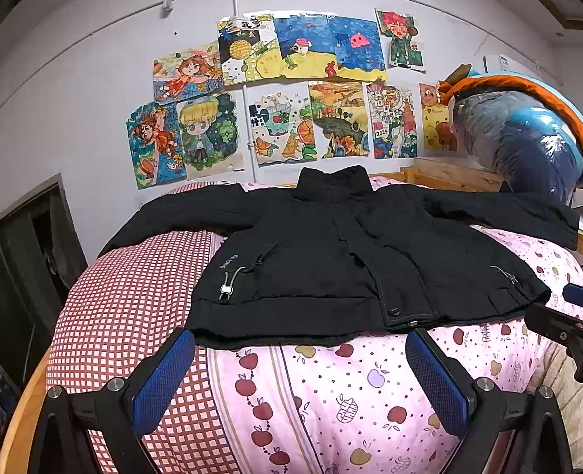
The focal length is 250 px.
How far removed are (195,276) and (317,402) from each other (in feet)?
0.856

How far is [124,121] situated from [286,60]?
758mm

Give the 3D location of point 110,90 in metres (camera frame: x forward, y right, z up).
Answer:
(0.814, -0.836, 0.698)

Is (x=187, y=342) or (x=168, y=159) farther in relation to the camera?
(x=168, y=159)

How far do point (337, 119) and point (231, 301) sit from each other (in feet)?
3.358

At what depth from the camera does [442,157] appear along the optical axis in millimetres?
1172

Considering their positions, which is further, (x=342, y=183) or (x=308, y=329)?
(x=342, y=183)

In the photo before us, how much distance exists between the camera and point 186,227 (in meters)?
0.501

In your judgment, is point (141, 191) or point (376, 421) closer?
point (376, 421)

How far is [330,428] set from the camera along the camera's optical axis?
17.5 centimetres

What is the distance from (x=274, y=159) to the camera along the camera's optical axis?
106.9 centimetres

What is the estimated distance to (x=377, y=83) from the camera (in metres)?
1.003

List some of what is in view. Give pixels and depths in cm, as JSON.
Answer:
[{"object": "black jacket", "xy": [337, 251], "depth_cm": 36.7}]

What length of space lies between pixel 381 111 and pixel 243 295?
113.6 centimetres

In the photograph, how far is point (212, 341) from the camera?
0.233 metres

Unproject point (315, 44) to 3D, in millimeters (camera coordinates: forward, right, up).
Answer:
(904, 97, 867)

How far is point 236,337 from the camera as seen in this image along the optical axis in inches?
8.99

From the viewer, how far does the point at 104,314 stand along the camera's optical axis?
0.256m
